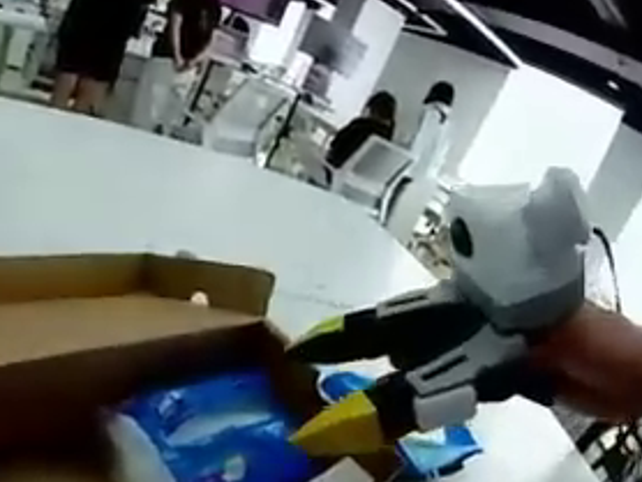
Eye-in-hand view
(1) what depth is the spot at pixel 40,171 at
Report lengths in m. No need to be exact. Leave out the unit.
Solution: 0.61
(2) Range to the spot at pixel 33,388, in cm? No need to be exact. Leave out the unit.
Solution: 21
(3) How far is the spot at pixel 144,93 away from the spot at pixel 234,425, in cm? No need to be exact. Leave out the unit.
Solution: 286
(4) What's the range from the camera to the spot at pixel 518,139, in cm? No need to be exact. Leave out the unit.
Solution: 549
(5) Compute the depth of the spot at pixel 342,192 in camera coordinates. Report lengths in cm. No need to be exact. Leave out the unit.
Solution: 326
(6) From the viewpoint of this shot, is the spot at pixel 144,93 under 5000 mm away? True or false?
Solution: True.
